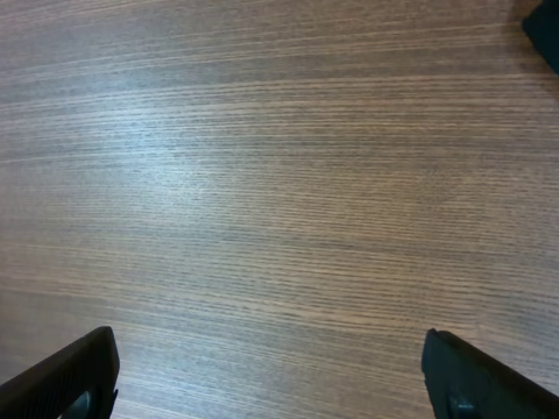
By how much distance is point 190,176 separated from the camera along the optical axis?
251 mm

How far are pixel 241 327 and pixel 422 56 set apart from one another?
0.650 ft

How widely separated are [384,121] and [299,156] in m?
0.053

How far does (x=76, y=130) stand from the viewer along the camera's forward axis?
0.274 meters

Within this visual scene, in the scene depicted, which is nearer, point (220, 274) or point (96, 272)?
point (220, 274)

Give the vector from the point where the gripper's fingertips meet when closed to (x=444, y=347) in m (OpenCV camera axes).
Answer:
(0.038, -0.003, -0.010)

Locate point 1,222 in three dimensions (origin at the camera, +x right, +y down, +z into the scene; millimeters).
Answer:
(-227, 11, 305)

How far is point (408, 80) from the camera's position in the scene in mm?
207

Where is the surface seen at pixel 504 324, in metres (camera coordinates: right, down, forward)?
(0.124, 0.063, 0.206)

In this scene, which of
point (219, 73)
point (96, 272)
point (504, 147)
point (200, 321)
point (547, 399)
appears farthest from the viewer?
point (96, 272)

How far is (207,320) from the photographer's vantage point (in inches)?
10.22

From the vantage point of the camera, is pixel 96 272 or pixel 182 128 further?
pixel 96 272

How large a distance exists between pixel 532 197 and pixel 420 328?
0.308 feet

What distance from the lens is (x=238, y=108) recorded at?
0.237 m

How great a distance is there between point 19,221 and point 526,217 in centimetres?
35.4

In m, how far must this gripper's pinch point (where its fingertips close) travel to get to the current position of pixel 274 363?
0.168

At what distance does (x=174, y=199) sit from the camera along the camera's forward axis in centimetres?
25.7

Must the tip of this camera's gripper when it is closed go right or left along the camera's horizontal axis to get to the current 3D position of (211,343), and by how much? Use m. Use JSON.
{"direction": "left", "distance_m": 0.047}

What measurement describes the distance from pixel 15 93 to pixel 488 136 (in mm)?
330

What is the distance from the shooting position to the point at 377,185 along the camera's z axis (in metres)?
0.218

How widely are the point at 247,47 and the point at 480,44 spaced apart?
130 millimetres

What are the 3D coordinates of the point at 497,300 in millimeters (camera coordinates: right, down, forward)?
(120, 50, 206)

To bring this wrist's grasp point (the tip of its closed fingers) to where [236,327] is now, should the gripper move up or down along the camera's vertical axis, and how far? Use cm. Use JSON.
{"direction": "down", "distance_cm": 4.5}

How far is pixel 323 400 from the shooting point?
0.793 ft

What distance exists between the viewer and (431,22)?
0.201 m

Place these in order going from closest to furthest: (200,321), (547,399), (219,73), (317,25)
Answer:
(547,399), (317,25), (219,73), (200,321)

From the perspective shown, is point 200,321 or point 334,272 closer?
point 334,272
